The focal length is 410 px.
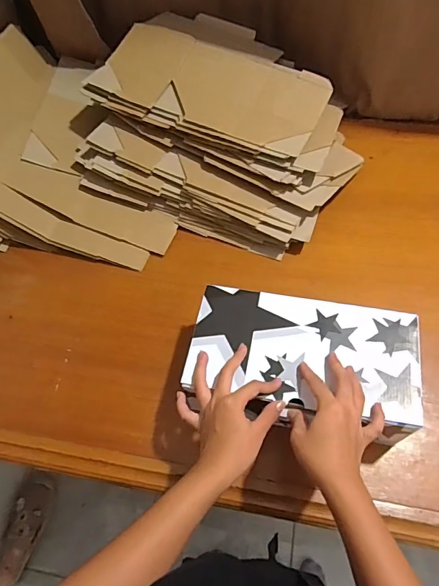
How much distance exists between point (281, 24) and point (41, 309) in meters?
0.70

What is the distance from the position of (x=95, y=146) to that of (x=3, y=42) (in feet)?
0.88

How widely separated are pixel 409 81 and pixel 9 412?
87.7 centimetres

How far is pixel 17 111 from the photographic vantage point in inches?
30.01

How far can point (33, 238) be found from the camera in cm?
74.1

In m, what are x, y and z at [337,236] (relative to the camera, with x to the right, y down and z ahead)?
(0.206, -0.098, 0.719)

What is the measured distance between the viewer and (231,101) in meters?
0.71

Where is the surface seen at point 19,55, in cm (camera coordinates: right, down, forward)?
(-37.6, -44.5, 77.6)

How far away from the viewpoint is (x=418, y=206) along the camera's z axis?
0.73 meters

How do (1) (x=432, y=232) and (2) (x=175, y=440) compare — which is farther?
(1) (x=432, y=232)

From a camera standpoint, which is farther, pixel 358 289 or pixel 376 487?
pixel 358 289

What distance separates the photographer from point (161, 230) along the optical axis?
0.74 m

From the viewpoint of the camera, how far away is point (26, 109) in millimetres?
775

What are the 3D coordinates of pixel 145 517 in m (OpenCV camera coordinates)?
(-0.067, 0.204, 0.375)

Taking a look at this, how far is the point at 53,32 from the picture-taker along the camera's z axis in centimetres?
77.5

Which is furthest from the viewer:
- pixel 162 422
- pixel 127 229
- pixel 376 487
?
pixel 127 229

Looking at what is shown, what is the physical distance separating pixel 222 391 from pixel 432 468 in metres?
0.30

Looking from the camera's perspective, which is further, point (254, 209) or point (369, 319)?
point (254, 209)

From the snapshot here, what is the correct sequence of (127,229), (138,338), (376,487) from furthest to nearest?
(127,229) → (138,338) → (376,487)

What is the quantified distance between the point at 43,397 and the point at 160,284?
0.812 feet

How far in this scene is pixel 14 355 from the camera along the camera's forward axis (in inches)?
25.34

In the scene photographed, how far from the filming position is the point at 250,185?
68.1 cm

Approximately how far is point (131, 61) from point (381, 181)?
19.74 inches
